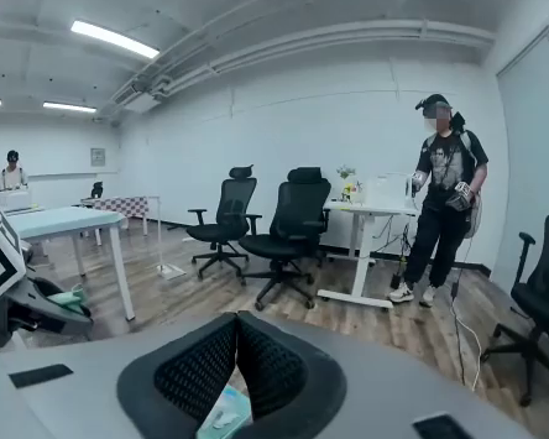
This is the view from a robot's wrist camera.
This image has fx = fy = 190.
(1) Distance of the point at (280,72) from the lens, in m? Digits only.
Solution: 2.43
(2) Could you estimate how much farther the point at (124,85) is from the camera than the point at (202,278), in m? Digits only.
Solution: 0.62
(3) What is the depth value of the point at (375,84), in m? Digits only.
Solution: 2.04
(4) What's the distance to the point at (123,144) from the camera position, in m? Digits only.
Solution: 4.11
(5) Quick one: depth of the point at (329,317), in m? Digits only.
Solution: 1.23
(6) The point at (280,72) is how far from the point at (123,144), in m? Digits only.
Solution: 4.79
